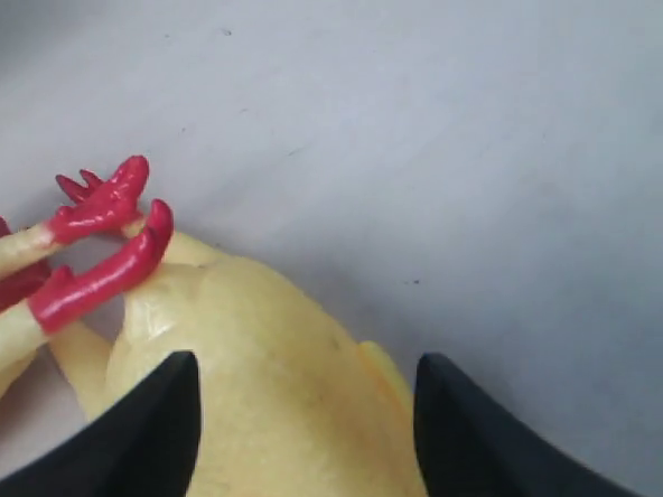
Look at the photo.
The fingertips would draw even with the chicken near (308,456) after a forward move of 0.02 m.
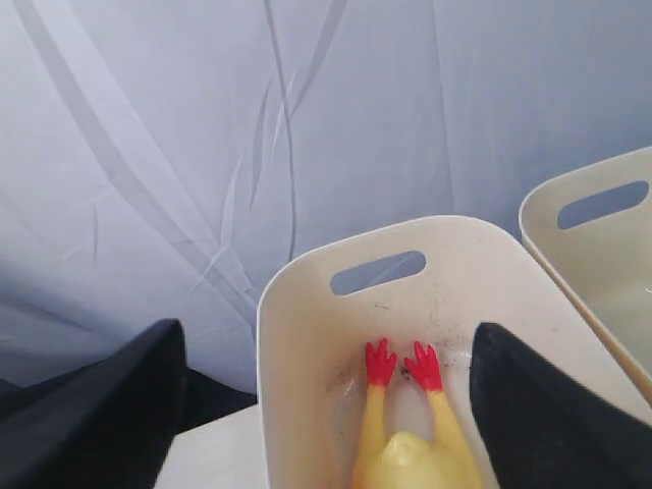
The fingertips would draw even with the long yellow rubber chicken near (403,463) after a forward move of 0.12 m.
